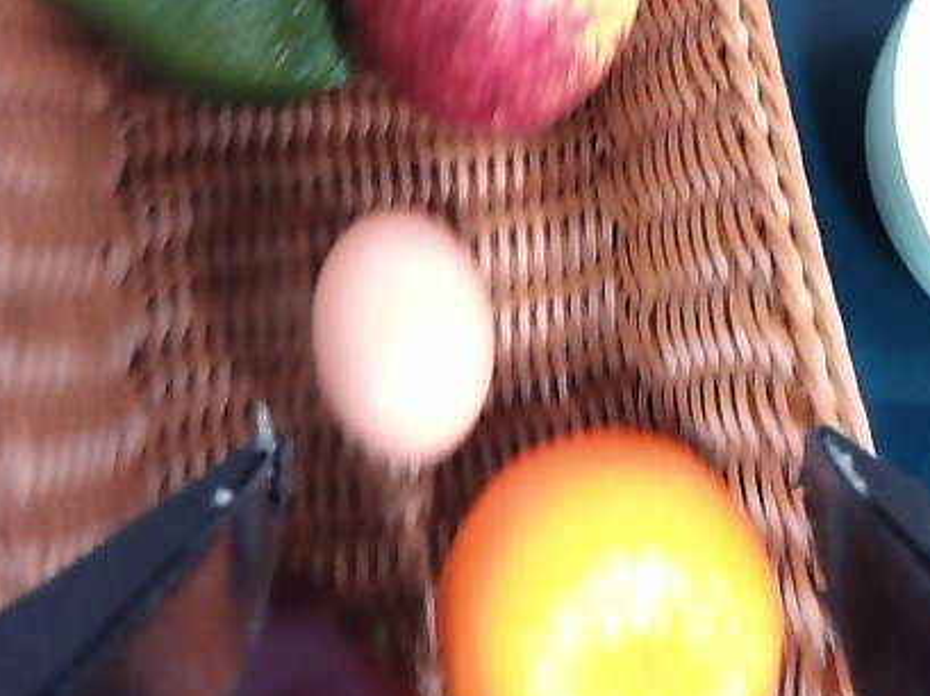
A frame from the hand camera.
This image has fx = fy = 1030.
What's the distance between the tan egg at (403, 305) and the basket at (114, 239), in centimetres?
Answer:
About 8 cm apart.
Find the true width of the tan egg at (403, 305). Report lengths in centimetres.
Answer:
About 4 cm.
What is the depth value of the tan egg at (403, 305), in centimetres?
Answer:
About 24 cm from the camera.
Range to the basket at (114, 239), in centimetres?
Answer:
The depth is 26 cm.
